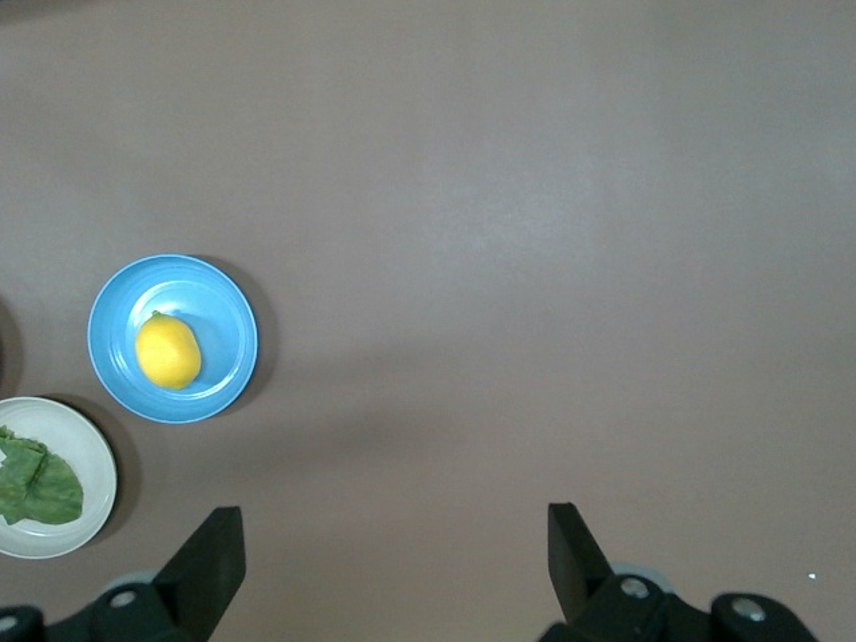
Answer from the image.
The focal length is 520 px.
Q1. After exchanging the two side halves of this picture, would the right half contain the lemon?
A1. yes

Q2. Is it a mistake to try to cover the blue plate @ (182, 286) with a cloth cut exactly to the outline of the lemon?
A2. yes

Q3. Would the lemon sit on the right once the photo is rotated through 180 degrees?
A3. yes

